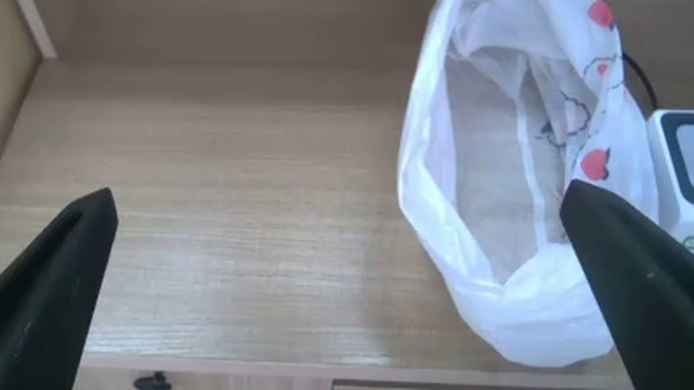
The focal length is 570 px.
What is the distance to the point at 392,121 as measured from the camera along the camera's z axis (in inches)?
20.05

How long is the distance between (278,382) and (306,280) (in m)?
0.09

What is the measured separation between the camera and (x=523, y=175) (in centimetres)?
48.4

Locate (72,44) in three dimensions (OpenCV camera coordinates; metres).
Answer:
(-0.260, -0.142, 0.531)

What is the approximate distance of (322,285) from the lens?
1.326 feet

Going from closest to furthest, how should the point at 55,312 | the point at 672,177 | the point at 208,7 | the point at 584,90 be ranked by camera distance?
the point at 55,312 < the point at 672,177 < the point at 584,90 < the point at 208,7

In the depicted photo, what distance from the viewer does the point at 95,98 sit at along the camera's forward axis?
491 millimetres

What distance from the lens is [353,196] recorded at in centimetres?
45.6

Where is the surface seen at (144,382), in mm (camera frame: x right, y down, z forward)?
(-149, 137, 405)

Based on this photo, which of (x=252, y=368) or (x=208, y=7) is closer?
(x=252, y=368)

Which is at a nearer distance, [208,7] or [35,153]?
[35,153]

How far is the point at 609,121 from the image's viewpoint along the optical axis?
45.6cm

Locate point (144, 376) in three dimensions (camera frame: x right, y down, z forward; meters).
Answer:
(-0.149, 0.133, 0.404)

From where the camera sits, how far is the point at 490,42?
0.53m

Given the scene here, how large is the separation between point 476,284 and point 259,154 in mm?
222

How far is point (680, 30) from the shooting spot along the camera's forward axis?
2.037 ft

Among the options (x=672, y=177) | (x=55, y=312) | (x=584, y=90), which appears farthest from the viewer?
(x=584, y=90)

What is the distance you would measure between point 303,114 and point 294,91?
2.9cm

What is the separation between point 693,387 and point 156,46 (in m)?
0.53

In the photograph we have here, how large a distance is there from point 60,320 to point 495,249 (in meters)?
0.38

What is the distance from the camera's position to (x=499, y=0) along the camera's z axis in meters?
0.49

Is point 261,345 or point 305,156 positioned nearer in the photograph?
point 261,345

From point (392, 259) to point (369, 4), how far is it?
0.30 meters
